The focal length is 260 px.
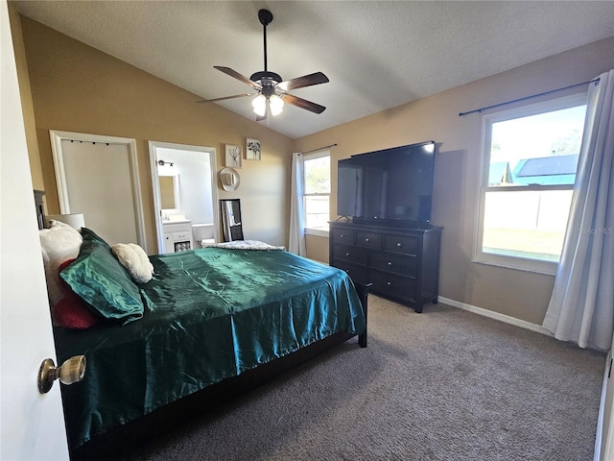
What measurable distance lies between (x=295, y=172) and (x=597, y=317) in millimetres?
4287

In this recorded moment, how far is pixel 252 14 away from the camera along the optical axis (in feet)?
7.80

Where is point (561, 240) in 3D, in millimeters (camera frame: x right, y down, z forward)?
(2325, 92, 2352)

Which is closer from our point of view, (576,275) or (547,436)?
(547,436)

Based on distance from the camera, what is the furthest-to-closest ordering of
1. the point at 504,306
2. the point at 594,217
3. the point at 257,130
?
the point at 257,130, the point at 504,306, the point at 594,217

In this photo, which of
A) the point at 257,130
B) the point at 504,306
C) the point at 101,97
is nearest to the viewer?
the point at 504,306

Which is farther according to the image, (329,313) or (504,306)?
(504,306)

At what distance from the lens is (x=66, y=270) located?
1.18m

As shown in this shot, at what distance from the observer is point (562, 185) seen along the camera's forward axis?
228 cm

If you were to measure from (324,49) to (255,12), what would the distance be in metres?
0.72

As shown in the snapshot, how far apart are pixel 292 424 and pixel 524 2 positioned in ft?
10.6

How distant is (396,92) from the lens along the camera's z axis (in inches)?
123

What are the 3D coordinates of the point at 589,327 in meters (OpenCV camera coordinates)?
(2.30, 0.78, 2.10)

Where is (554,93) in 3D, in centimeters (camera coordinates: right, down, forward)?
(216, -119, 225)

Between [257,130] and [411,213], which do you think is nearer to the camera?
[411,213]

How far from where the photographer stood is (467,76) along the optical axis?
266cm

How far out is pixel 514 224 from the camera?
2629mm

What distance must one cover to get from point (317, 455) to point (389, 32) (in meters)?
3.14

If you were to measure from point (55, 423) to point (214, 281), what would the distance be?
1325mm

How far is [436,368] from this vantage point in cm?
197

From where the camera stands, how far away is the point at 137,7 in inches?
97.3

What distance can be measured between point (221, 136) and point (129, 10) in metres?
1.91

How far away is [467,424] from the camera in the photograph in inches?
58.8
